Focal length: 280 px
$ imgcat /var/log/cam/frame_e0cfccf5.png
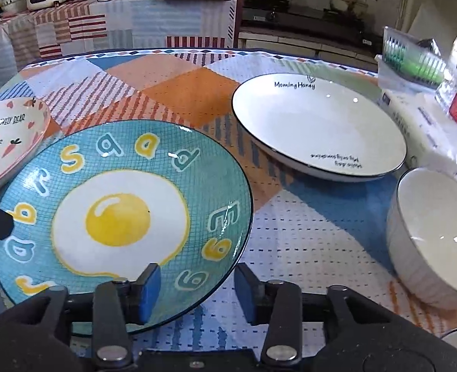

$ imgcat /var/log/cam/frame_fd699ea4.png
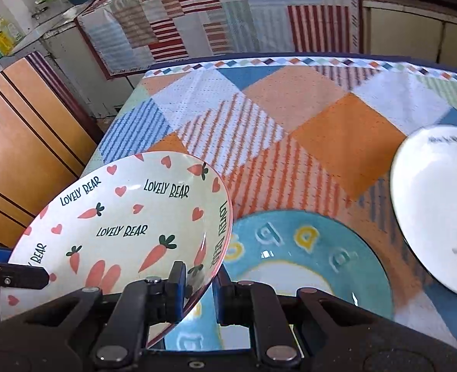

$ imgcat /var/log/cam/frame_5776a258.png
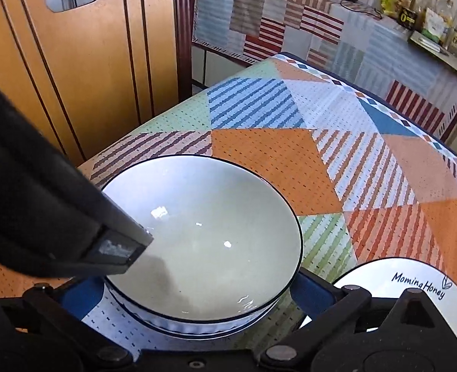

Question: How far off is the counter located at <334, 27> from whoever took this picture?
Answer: Approximately 1.005 meters.

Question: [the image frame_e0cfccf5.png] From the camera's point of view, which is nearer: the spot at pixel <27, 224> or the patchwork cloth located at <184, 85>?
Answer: The spot at pixel <27, 224>, I think.

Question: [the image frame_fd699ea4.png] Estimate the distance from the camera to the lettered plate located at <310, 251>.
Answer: Depth: 0.261 meters.

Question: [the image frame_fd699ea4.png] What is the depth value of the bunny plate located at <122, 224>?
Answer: Looks like 0.211 meters.

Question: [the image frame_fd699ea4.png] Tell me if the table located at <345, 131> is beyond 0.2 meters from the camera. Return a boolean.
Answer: True

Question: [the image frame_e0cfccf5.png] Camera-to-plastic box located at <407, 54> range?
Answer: About 0.360 meters from the camera.

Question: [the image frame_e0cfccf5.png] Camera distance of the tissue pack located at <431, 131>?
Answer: It's 0.276 meters away.

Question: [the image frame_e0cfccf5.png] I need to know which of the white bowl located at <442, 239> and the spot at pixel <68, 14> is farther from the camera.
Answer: Probably the spot at pixel <68, 14>.

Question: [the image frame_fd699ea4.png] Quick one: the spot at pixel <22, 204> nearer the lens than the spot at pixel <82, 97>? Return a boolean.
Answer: True

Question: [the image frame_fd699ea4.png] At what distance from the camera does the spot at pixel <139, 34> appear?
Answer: Its depth is about 1.262 meters.

